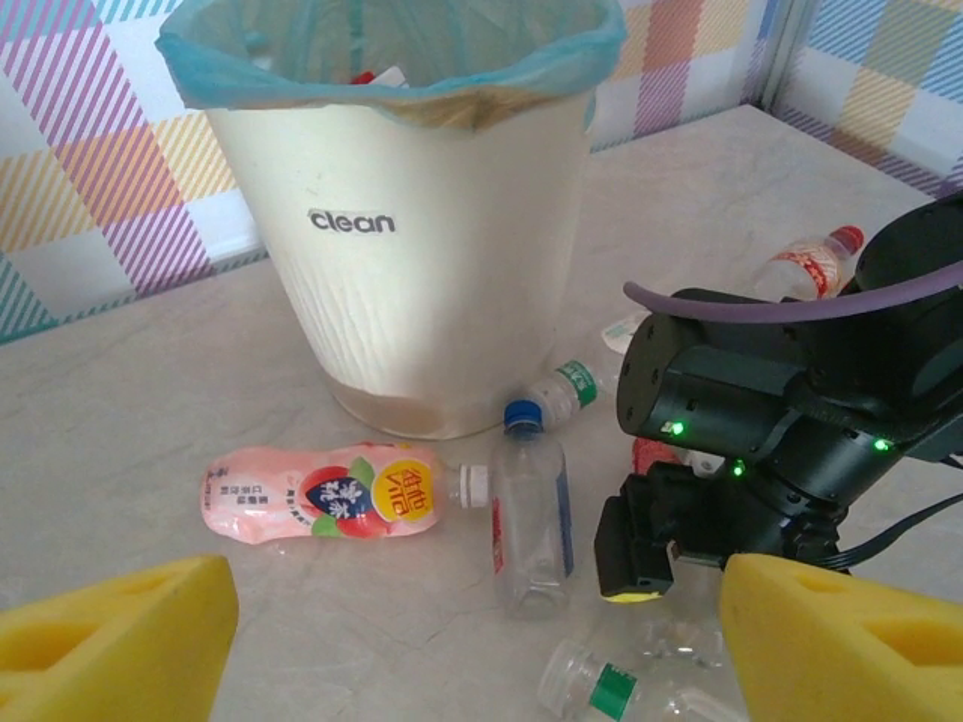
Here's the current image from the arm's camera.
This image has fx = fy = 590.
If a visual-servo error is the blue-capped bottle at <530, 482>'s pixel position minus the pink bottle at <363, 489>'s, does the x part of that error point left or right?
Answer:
Right.
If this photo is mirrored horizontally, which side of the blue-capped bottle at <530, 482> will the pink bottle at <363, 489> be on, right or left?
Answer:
Right.
